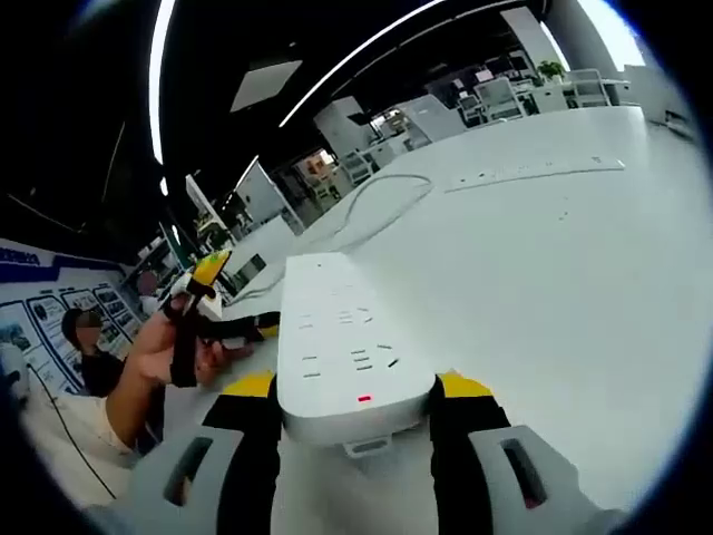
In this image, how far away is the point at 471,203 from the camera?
264 millimetres

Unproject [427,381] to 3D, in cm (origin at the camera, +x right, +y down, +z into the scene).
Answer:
(3.0, 4.7, 8.8)

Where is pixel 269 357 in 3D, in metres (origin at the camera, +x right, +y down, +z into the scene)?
(-0.097, 0.096, 0.237)

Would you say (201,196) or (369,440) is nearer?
(369,440)

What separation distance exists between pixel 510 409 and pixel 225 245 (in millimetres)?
3298

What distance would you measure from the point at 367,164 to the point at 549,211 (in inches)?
144.78

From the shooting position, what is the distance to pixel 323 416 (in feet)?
0.234

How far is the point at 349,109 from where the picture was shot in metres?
5.231

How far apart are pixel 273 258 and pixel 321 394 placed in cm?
201.9

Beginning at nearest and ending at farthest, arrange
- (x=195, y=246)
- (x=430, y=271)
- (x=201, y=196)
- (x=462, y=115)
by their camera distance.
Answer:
(x=430, y=271)
(x=195, y=246)
(x=201, y=196)
(x=462, y=115)

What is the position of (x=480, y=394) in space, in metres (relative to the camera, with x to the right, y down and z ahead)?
(0.049, 0.048, 0.073)

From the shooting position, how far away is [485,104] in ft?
6.074

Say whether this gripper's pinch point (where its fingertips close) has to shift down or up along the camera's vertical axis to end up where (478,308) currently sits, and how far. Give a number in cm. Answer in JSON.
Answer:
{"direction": "up", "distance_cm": 3.0}

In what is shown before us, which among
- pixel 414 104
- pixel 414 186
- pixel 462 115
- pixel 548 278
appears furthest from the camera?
pixel 462 115

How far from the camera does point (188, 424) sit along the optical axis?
202 millimetres

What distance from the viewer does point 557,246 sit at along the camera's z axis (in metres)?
0.133

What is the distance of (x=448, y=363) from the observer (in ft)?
0.412

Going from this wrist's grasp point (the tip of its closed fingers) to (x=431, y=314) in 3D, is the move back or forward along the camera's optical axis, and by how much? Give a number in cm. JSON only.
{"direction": "forward", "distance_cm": 3.8}

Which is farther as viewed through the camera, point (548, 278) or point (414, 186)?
point (414, 186)

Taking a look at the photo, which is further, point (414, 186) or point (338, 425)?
point (414, 186)

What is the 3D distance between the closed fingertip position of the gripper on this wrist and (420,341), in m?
0.042

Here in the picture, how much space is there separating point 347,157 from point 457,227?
12.436 feet

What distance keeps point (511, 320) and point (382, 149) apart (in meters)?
3.586

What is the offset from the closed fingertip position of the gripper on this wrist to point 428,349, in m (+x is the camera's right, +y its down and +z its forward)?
(0.036, -0.004, 0.016)

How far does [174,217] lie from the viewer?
0.849 meters

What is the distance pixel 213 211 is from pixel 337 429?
3596 millimetres

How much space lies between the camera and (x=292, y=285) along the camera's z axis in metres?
0.178
